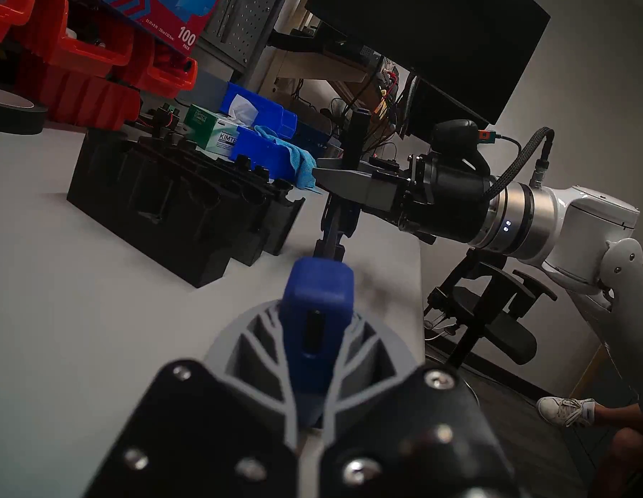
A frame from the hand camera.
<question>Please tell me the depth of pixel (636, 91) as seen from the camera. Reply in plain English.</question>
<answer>Its depth is about 210.8 centimetres.</answer>
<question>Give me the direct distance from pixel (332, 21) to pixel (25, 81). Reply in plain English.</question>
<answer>That's roughly 62.8 centimetres.</answer>
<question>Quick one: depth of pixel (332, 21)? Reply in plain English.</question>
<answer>It's roughly 72.3 centimetres from the lens.</answer>
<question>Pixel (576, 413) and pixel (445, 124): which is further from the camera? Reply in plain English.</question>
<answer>Probably pixel (576, 413).</answer>
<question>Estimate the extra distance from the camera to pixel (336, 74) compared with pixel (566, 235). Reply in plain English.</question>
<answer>Roughly 81.7 centimetres.</answer>
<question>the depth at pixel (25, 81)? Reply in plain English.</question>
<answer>36.4 centimetres.</answer>
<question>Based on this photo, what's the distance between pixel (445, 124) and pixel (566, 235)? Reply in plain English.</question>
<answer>16.1 centimetres</answer>
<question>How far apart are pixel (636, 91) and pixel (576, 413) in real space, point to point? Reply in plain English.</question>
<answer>Looks like 246.4 centimetres.</answer>
